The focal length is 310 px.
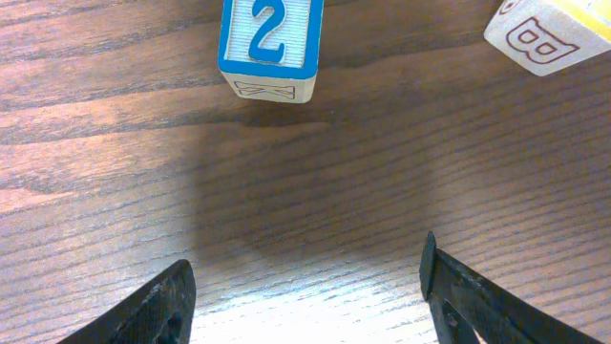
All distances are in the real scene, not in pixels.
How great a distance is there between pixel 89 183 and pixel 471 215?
15.1cm

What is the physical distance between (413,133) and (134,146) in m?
0.110

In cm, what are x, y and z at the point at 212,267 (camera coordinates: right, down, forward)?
(-3.5, 3.7, 12.0)

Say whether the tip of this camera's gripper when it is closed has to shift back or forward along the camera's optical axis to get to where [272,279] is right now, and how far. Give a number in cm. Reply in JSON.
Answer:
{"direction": "forward", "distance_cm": 2.6}

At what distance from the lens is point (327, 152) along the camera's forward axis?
12.2 centimetres

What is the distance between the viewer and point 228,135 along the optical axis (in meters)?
0.121

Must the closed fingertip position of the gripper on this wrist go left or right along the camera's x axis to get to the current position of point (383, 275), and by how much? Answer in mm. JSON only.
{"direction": "right", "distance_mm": 32}

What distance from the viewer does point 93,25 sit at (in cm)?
12.1

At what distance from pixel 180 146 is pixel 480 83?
0.403 ft

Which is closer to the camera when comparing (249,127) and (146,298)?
(146,298)

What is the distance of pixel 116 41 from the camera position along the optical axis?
121 millimetres

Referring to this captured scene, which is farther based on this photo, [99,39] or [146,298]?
[99,39]

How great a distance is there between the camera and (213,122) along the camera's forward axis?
0.121 metres

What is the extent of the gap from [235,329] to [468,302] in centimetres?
8.5

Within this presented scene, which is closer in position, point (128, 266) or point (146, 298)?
point (146, 298)

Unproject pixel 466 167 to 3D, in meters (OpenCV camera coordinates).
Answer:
(0.066, -0.001, 0.124)

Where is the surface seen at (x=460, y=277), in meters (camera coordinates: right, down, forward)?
(0.040, 0.027, 0.077)

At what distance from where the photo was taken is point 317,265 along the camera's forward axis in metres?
0.121

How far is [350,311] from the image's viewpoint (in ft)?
0.397

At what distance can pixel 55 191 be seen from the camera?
0.119 m

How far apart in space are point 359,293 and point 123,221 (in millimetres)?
96

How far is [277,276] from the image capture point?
12.0 cm

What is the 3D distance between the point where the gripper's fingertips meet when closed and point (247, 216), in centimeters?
3.8

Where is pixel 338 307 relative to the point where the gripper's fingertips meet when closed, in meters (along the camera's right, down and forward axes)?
(0.014, 0.019, 0.026)

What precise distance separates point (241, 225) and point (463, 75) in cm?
10.7
